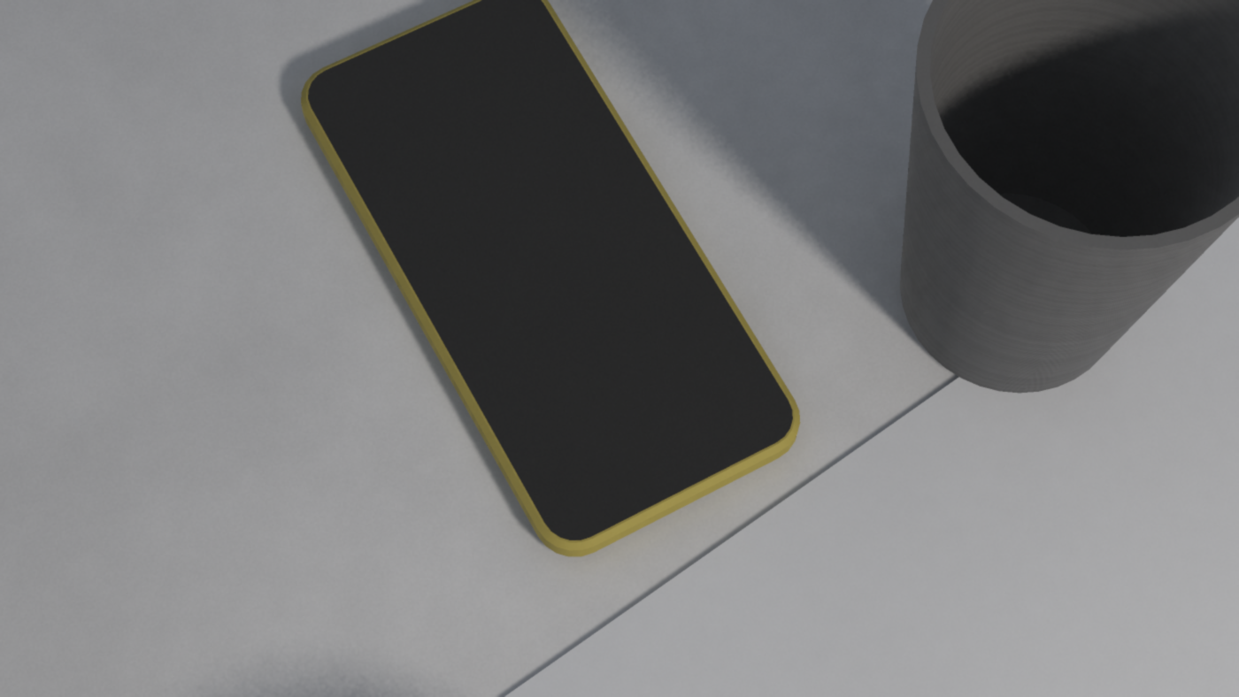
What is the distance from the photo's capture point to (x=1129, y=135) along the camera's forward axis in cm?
56.9

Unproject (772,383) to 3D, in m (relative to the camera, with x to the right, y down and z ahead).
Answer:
(0.038, 0.009, 0.581)

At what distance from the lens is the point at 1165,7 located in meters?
0.531

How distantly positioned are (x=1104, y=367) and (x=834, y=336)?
2.72 inches

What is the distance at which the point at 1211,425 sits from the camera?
58.8 centimetres

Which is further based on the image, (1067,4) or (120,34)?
(120,34)

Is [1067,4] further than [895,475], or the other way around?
[895,475]

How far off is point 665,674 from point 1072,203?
6.41 inches

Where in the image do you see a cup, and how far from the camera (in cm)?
(1070, 157), 58.9 cm

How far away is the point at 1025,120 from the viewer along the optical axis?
57.9cm

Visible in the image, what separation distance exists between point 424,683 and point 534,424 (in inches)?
2.71

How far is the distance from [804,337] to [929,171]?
3.75 inches

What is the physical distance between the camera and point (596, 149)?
1.986 ft

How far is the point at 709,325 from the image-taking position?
58.7 centimetres

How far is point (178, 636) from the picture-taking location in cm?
55.9

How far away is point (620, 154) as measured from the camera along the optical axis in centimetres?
60.5

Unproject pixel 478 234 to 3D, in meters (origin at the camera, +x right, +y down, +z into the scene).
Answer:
(-0.036, -0.029, 0.595)

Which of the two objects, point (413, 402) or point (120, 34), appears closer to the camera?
point (413, 402)
